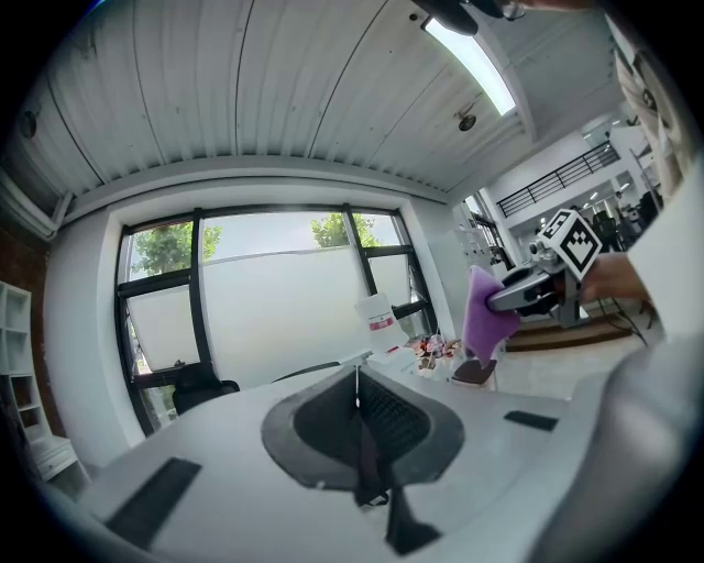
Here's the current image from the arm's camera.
Prompt: From the camera, how far is the cloth seen at x=482, y=312? No need to be exact.
Response: 0.2 m or so.

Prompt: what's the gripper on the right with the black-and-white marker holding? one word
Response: Cloth

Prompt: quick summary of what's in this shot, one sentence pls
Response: A fisheye gripper view of a bright white room with large windows, where a second gripper with a marker cube on the right holds a purple cloth.

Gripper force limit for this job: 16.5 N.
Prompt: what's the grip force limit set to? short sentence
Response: The grip force limit is 16.5 N.

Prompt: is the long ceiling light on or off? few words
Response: It's switched on

Prompt: What depth does the camera see the spot at x=370, y=317 at? No need to be exact.
Response: Estimated at 1.3 m.

Prompt: please estimate depth for the spot at x=276, y=331
No need to be exact.
Response: Close to 1.4 m.

